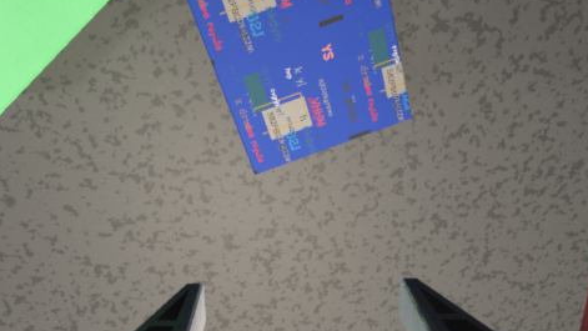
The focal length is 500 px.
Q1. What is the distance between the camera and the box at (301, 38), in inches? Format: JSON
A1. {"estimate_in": 10.8}

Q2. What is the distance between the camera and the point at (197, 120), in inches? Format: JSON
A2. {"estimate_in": 12.2}

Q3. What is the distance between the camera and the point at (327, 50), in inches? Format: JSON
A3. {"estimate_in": 11.1}

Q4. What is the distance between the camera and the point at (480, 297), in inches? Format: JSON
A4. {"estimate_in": 17.5}

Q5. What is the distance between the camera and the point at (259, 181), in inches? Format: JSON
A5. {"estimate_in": 13.4}

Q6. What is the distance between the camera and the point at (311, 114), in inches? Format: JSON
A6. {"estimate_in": 11.8}

